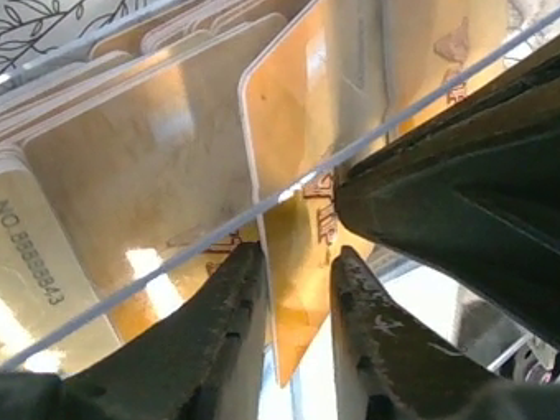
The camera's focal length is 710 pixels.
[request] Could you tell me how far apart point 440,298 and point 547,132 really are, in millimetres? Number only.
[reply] 147
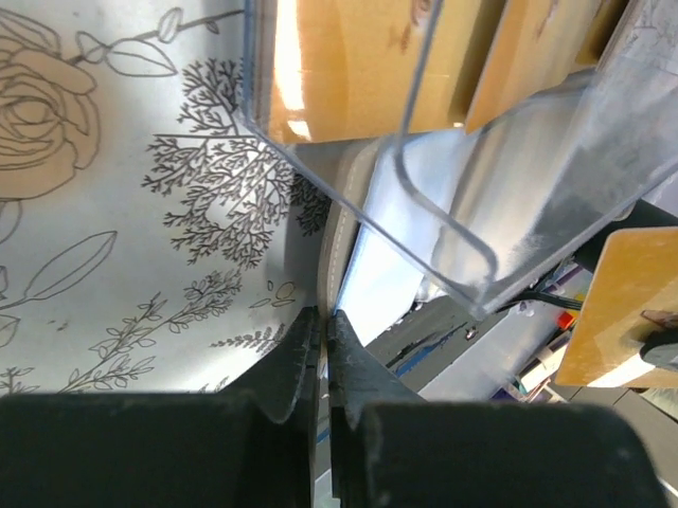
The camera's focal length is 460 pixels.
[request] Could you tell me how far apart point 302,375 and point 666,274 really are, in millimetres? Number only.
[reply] 105
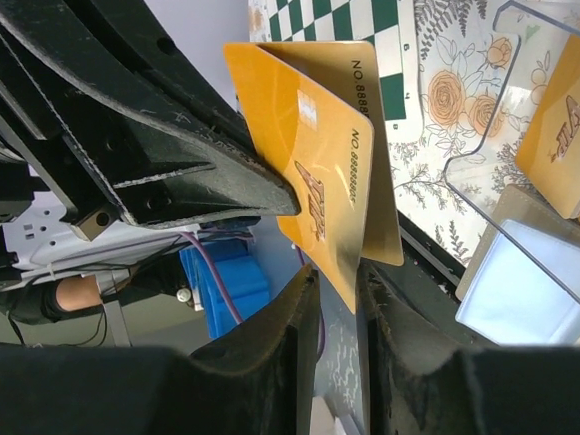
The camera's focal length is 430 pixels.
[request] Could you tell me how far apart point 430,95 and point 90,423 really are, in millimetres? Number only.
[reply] 328
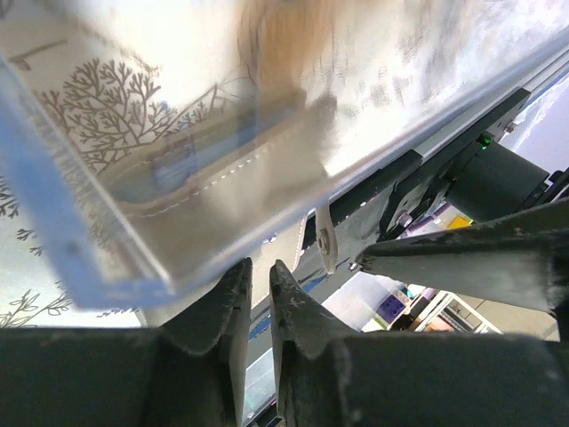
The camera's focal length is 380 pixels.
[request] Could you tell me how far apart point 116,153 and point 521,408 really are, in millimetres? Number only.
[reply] 91
